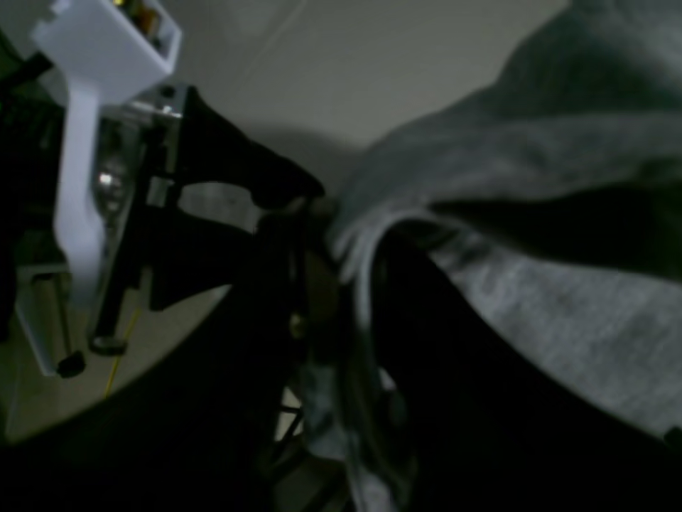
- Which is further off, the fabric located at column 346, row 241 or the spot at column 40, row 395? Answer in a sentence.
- Of the pair the fabric located at column 346, row 241 and the spot at column 40, row 395, the one farther out is the spot at column 40, row 395.
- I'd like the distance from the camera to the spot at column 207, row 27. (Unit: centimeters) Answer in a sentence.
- From the viewpoint of this photo, the spot at column 207, row 27 is 32.7 cm away.
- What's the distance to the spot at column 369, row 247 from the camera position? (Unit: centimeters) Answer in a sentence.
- The camera depth at the spot at column 369, row 247 is 9.1 cm.
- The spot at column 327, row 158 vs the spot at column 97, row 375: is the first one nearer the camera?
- Yes.
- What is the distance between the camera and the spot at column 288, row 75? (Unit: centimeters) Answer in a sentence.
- From where the picture was taken, the spot at column 288, row 75 is about 29.9 cm away.
